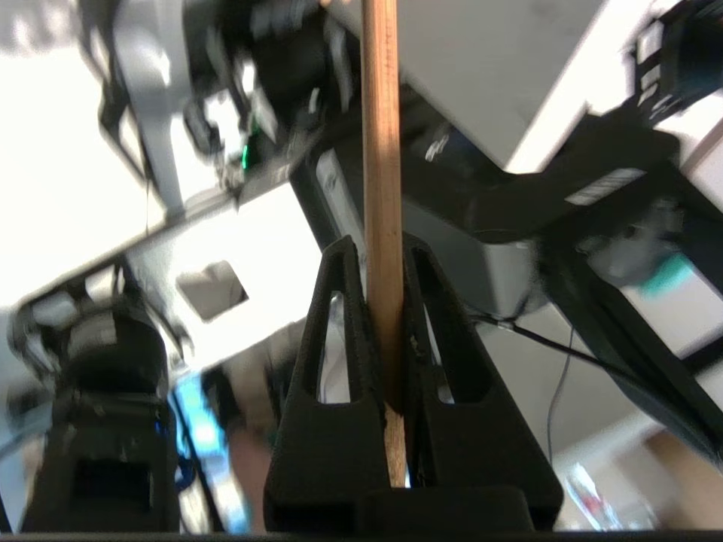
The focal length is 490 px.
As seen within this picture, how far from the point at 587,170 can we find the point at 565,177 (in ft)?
0.042

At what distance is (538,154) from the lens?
0.656 ft

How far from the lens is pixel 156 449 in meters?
0.334

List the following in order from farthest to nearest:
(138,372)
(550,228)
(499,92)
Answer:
(138,372), (550,228), (499,92)

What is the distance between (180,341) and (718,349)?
0.415 metres

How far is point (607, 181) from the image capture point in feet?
0.897

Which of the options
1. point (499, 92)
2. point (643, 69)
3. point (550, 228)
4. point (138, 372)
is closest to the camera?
point (499, 92)

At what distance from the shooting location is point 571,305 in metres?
0.253

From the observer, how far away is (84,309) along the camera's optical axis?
41.4cm

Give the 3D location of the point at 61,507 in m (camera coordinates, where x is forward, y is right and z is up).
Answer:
(0.290, -0.186, -0.147)

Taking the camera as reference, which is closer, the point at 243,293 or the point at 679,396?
the point at 679,396

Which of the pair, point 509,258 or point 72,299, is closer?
point 509,258

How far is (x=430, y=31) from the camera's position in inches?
8.27

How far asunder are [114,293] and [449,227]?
0.306 m

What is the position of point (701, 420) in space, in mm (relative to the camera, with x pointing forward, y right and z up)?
(213, 143, -63)

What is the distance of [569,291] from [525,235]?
0.035 metres

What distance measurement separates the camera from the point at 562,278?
0.826ft

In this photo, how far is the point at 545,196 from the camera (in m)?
0.274

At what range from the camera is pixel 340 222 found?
42.7cm

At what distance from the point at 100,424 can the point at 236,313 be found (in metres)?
0.168

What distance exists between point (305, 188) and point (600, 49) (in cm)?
29.5

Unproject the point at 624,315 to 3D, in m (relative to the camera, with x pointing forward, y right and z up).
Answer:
(0.236, 0.123, -0.021)

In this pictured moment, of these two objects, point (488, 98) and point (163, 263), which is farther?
point (163, 263)
